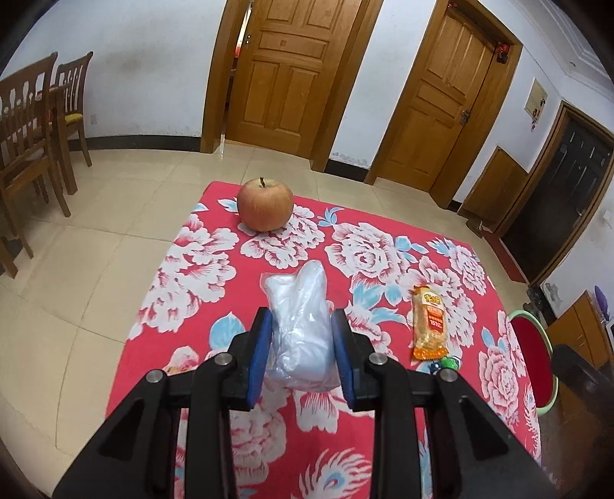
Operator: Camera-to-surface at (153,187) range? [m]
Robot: About 1.16 m.
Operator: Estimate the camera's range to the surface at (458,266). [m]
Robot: About 0.37 m.
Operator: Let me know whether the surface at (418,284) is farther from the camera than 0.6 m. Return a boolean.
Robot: False
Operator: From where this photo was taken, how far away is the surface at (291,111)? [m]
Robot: About 1.63 m.
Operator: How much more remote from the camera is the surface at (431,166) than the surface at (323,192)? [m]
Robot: About 0.44 m.
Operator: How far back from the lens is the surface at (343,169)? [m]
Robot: About 1.78 m.
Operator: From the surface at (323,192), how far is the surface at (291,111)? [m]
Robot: About 0.76 m.
